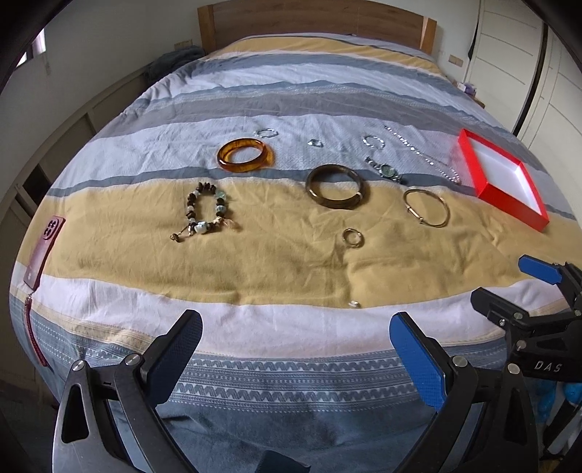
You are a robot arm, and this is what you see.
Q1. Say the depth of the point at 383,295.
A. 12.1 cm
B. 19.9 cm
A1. B

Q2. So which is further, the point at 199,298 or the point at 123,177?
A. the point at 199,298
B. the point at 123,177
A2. B

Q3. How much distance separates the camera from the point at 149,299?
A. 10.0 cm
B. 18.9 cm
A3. B

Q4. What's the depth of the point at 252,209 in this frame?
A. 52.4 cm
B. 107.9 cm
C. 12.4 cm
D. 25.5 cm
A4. D

